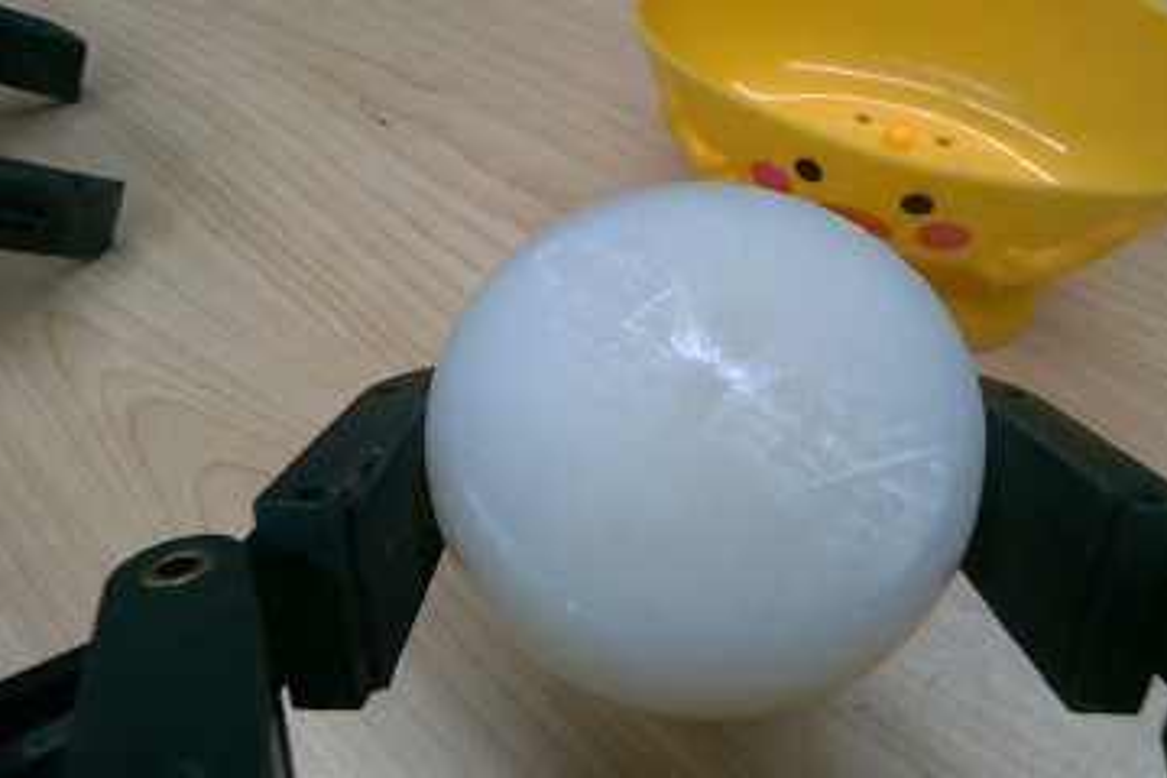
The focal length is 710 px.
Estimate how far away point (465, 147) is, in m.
0.216
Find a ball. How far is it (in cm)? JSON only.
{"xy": [705, 419], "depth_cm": 7.1}
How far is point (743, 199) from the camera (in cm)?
8.3
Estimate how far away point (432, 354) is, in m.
0.177
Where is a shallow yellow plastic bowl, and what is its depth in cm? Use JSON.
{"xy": [1013, 131], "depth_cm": 17.0}
